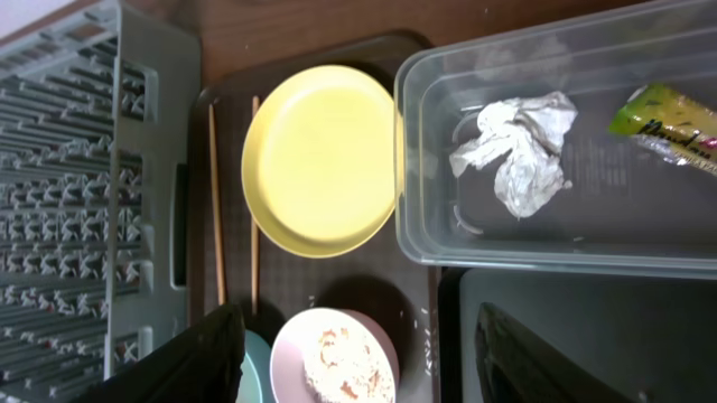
[request] Looking down the gripper's axis, how far ahead of the tips is the white tissue at <523, 124> in inches? No need to be exact. Format: JSON
[reply] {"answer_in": 8}
[request] Work out how far the gripper fingertips are from the bowl at <303, 330>. I need it in inches. No need to be exact. Format: JSON
[reply] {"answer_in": 10}
[request] Where do I need to move, side to side and up and down, to be pointing at the white tissue at <523, 124> in inches? No need to be exact. Format: JSON Positive means right and up.
[reply] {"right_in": 5, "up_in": 0}
